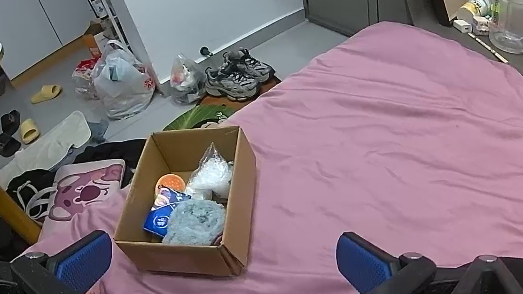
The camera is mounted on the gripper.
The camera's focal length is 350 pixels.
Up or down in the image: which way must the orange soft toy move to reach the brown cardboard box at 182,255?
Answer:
Down.
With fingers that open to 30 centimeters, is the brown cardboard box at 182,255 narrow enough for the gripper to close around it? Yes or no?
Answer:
Yes.
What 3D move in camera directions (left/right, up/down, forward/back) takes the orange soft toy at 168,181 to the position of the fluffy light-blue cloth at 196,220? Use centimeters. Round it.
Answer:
5 centimeters right; 4 centimeters down; 9 centimeters back.
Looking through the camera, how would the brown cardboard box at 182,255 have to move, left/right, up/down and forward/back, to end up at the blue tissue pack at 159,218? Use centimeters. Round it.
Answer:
4 centimeters left; 3 centimeters up; 8 centimeters forward.
